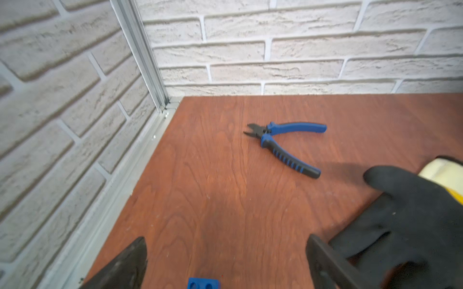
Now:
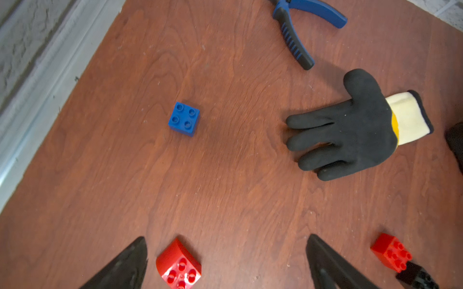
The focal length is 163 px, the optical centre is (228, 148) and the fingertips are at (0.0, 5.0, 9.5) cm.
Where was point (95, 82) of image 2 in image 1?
[98, 280]
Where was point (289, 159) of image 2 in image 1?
out of view
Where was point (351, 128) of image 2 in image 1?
[415, 227]
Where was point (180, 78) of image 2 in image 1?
[190, 240]
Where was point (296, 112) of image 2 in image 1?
[333, 232]
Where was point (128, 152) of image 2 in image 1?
out of view
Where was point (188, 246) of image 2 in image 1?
out of view
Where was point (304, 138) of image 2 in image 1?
[367, 268]
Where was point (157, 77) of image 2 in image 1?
[166, 247]
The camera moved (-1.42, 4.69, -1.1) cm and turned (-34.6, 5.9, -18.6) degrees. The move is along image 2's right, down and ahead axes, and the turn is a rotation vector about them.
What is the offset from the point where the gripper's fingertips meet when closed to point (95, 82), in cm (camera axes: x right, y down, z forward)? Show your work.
Match in image 1: (98, 280)
Lens distortion: small, but non-square pixels can throw off triangulation
Estimated depth ≈ 21.9 cm
Right of the camera ≈ -17.9 cm
Down from the camera ≈ -8.4 cm
From the fingertips = (right, down, depth) - fingertips = (-17.9, -8.4, 21.9) - (0.0, 5.0, 9.5) = (-17.9, -13.4, 12.4) cm
Between the fingers? no
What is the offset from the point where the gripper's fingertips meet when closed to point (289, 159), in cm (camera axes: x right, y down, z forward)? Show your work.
Match in image 1: out of view, so can't triangulate
Estimated depth ≈ 24.1 cm
Right of the camera ≈ 9.1 cm
Down from the camera ≈ 1.5 cm
From the fingertips = (right, down, depth) - fingertips = (9.1, 1.5, 24.1) - (0.0, 5.0, 9.5) = (9.1, -3.5, 14.6) cm
Between the fingers? no
